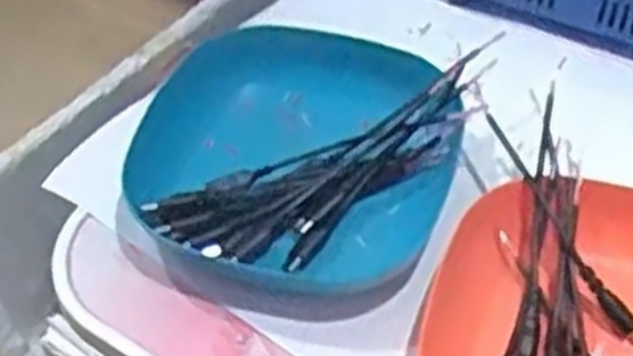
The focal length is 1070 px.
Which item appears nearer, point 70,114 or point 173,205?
point 173,205

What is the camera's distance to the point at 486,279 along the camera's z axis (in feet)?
1.45

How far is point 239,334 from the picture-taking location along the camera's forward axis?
1.436 ft

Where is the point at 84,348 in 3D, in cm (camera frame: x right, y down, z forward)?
(-16.8, 12.3, 77.1)

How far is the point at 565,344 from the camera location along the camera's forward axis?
423mm

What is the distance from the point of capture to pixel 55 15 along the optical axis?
1.46 metres

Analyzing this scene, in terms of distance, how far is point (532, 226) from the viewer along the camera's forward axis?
44.8 centimetres

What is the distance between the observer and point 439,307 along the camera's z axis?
1.416 feet

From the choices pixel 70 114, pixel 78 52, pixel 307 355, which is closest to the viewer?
pixel 307 355

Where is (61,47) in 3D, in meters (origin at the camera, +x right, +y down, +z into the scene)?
(-0.353, -0.181, 1.470)

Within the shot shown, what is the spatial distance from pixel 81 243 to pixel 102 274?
1.9 centimetres

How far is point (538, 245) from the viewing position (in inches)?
17.61

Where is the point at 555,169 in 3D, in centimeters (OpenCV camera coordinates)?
(10.1, -0.4, 45.2)

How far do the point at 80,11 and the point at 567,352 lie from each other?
1169 mm

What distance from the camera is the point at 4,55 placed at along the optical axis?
143.7cm

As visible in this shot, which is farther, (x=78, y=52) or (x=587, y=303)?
(x=78, y=52)

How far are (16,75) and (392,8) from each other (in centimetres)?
98.3

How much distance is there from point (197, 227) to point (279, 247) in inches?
1.43

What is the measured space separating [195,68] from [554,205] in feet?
0.56

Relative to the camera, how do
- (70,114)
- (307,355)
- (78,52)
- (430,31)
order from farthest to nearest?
(78,52) → (70,114) → (430,31) → (307,355)

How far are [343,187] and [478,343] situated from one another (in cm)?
9.1

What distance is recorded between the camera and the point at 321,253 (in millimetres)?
461

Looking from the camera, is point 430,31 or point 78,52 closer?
point 430,31
